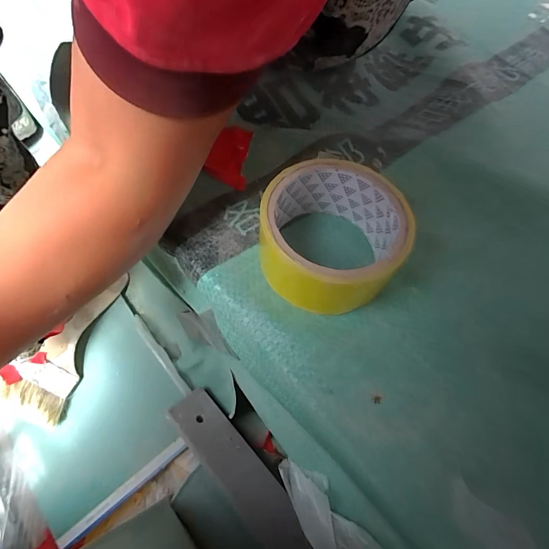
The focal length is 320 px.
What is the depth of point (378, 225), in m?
0.185
